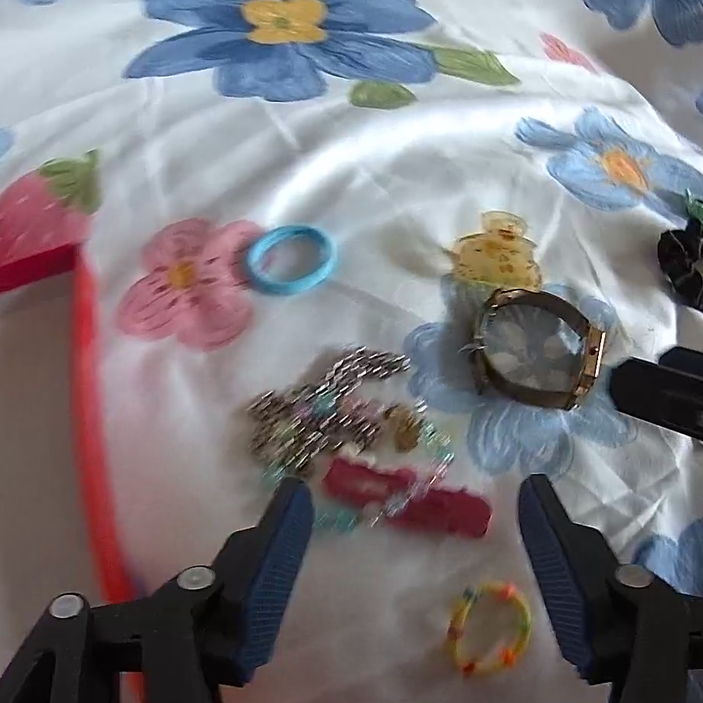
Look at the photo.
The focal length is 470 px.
<question>For the watch at pixel (487, 375) to end up horizontally centred in the image, which way sideways does it need to move?</question>
<answer>left</answer>
<question>Is the watch at pixel (487, 375) wider than what fits between fingers that open to 10 cm? True or false?</question>
<answer>false</answer>
